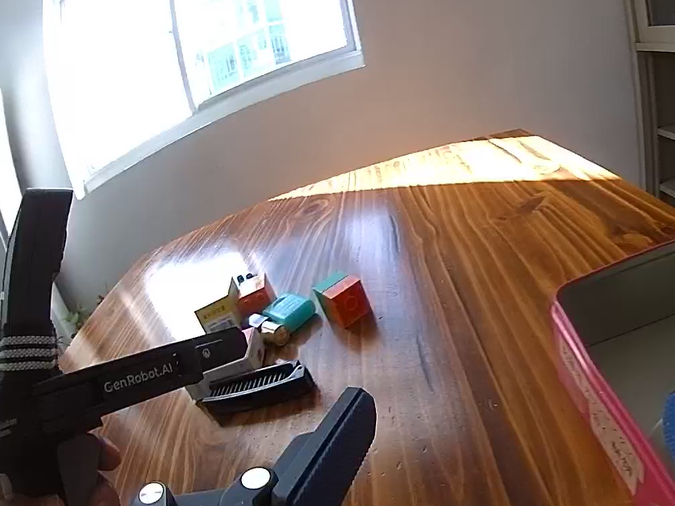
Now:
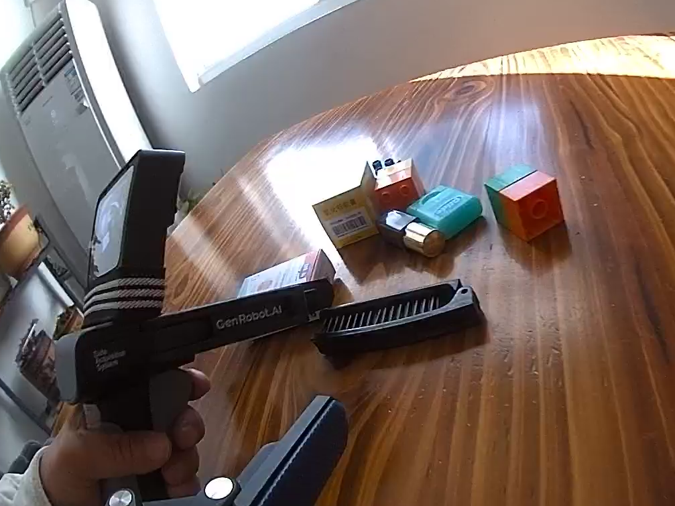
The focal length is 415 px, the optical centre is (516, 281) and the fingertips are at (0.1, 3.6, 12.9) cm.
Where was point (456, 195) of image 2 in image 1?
[296, 299]
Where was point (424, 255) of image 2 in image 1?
[276, 345]
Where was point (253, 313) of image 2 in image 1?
[142, 374]
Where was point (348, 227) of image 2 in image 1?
[220, 328]
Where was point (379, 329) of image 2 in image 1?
[246, 394]
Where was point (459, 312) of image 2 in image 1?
[297, 382]
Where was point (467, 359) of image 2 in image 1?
[303, 416]
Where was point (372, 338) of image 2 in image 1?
[242, 401]
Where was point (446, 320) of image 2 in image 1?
[289, 388]
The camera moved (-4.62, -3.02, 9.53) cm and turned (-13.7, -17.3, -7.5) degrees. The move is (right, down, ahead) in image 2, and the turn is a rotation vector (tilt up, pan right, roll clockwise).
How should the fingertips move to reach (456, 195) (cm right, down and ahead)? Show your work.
Match in image 1: (296, 299)
Lens distortion: too large to triangulate
Estimated depth ≈ 28.8 cm
Right of the camera ≈ -4.3 cm
Down from the camera ≈ -6.1 cm
From the fingertips = (right, down, depth) − fingertips = (-4.3, -6.1, 28.8) − (0.1, 3.6, 12.9) = (-4.4, -9.7, 15.9) cm
Between the fingers? no
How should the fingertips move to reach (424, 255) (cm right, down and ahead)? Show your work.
Match in image 1: (276, 345)
Lens distortion: too large to triangulate
Estimated depth ≈ 27.4 cm
Right of the camera = (x − centre x) × depth / focal length = (424 − 516) × 27.4 / 415 = -6.1 cm
Down from the camera = (y − centre y) × depth / focal length = (255 − 281) × 27.4 / 415 = -1.7 cm
From the fingertips = (right, down, depth) − fingertips = (-6.1, -1.7, 27.4) − (0.1, 3.6, 12.9) = (-6.2, -5.3, 14.5) cm
Between the fingers? no
